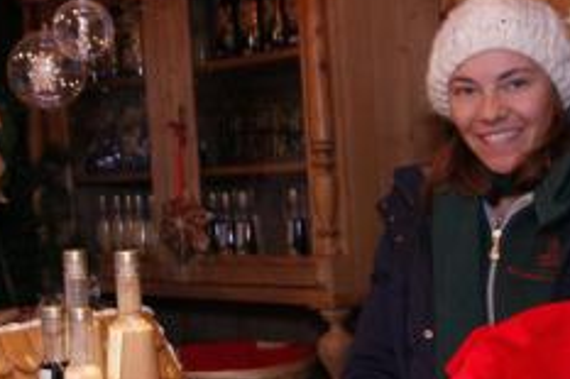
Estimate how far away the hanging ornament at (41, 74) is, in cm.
229.3
